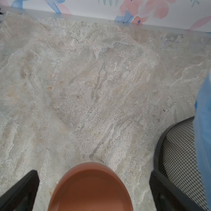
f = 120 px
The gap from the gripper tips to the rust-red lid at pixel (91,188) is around 2.6 centimeters.
